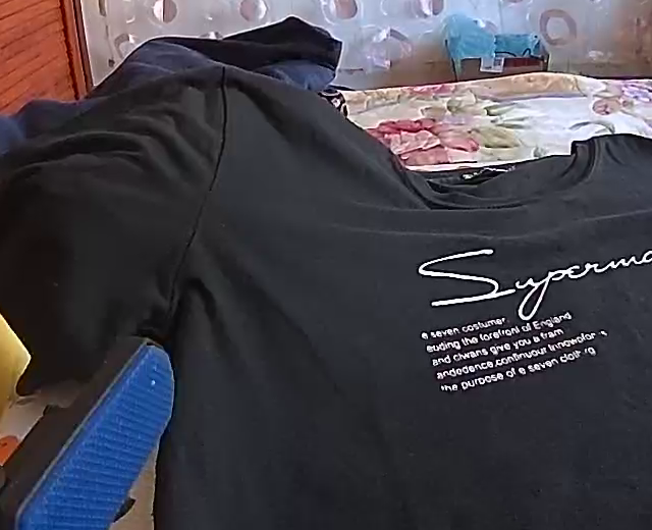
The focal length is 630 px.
1. Pixel [566, 280] and pixel [391, 34]: distance? (Unit: centimetres)
Pixel [566, 280] and pixel [391, 34] sit about 190.0 centimeters from each other.
2. Pixel [396, 72] and pixel [556, 139]: distance? (Unit: centimetres)
Pixel [396, 72] and pixel [556, 139] sit about 106.6 centimeters from each other.
3. Pixel [54, 147] and pixel [16, 205]: distance? (Unit: centimetres)
Pixel [54, 147] and pixel [16, 205] sit about 4.5 centimeters from each other.
4. I need the depth offset of pixel [391, 34] relative to pixel [566, 280], please. (Unit: centimetres)
Pixel [391, 34] is more remote from the camera than pixel [566, 280] by 171.5 centimeters.
5. Depth order question: does pixel [396, 72] come after pixel [54, 147] going away from the camera? (yes/no)
yes
